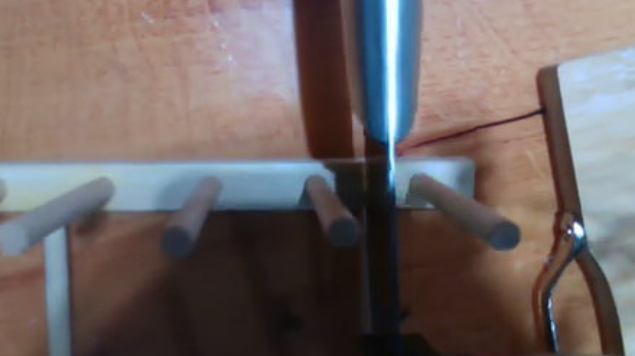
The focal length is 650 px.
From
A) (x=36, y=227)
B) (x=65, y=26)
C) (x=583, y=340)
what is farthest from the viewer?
(x=583, y=340)

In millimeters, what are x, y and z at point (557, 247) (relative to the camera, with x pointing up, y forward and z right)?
(-30, 285, 102)

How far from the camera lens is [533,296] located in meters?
0.289

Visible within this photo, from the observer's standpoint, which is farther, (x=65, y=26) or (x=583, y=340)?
(x=583, y=340)

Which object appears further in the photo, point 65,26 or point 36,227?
point 65,26

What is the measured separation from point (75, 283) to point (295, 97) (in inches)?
4.92

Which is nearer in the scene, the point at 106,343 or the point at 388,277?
the point at 388,277

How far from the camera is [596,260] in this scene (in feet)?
0.896

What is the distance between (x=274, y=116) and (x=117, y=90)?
67mm

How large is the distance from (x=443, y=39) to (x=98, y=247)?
170 mm

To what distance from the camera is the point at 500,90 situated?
0.916ft

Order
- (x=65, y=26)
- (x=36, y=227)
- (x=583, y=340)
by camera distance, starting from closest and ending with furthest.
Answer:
1. (x=36, y=227)
2. (x=65, y=26)
3. (x=583, y=340)

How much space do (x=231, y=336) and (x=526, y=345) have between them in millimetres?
130

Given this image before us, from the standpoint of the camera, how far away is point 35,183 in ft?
0.865

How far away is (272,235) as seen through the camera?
0.922 feet

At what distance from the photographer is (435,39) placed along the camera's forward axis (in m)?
0.276

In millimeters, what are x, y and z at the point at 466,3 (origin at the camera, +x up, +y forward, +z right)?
(71, 275, 61)

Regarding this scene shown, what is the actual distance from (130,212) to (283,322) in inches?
3.24

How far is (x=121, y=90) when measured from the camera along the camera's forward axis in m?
0.270

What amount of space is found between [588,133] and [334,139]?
10.0 cm

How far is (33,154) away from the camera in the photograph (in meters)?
0.271

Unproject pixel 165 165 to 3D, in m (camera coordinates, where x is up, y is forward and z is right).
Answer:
(0.005, 0.268, -0.063)

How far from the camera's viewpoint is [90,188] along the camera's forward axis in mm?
238
